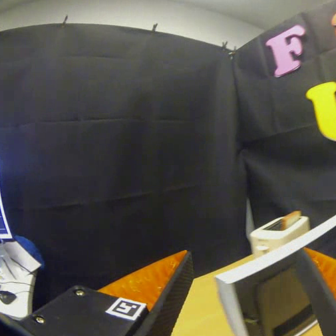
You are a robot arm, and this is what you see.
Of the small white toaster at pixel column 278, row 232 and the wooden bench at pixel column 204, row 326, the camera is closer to the wooden bench.
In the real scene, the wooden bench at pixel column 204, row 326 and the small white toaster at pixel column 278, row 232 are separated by 356 millimetres, point to point.
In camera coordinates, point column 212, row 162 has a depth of 1068 millimetres.
